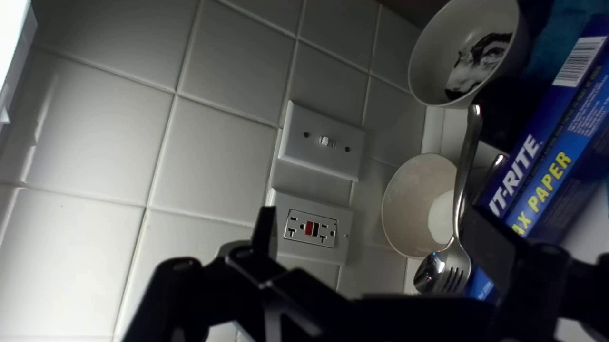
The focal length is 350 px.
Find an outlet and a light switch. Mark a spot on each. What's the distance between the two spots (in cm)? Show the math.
Outlet: at (309, 228), depth ≈ 39.6 cm
Light switch: at (322, 141), depth ≈ 40.8 cm
Difference across the image ≈ 10.1 cm
Depth difference = 40.8 - 39.6 = 1.2 cm
Total distance = √(difference across the image² + depth difference²) = √(10.1² + 1.2²) = 10.2 cm
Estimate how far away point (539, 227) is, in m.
0.307
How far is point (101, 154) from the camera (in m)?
0.304
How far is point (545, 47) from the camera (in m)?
0.357
